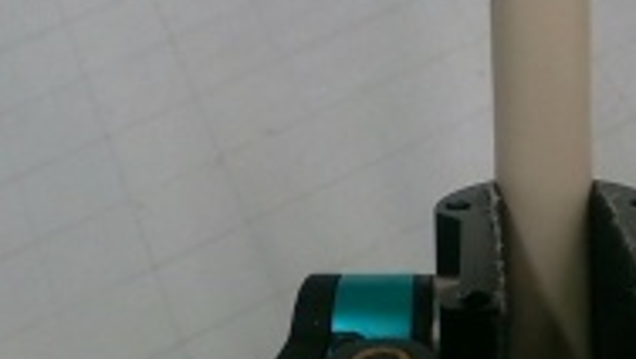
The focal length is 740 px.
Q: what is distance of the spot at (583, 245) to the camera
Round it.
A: About 0.10 metres
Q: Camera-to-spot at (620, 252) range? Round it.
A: About 0.08 metres
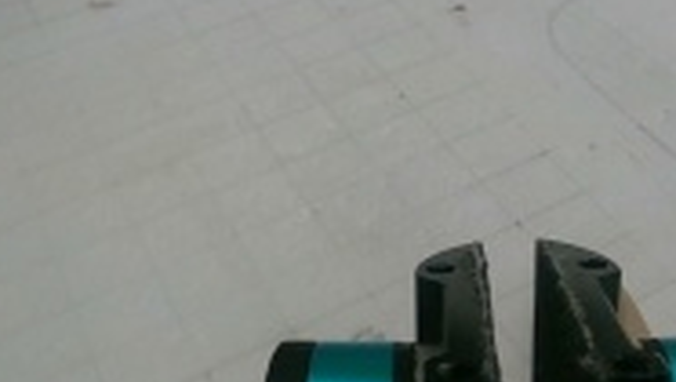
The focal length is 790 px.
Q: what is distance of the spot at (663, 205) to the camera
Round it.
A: About 0.22 metres
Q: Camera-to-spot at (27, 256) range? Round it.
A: About 0.24 metres
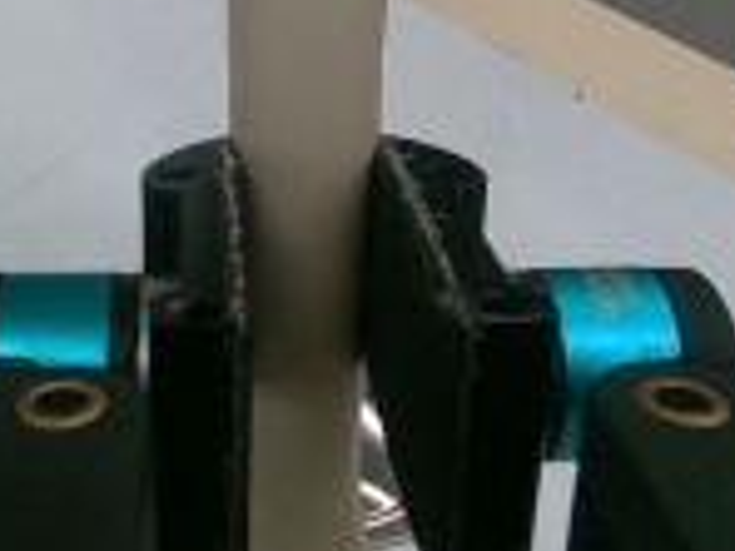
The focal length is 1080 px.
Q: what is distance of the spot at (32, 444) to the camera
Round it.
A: About 0.06 metres
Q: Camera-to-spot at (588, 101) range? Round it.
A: About 0.45 metres
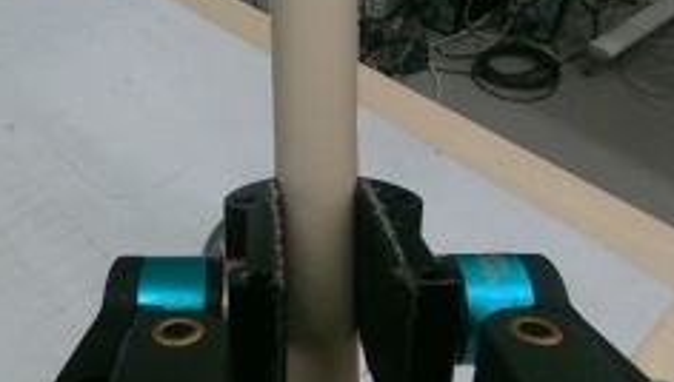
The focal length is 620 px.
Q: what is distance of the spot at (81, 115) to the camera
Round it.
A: About 0.55 metres
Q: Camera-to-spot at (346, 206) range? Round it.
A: About 0.11 metres
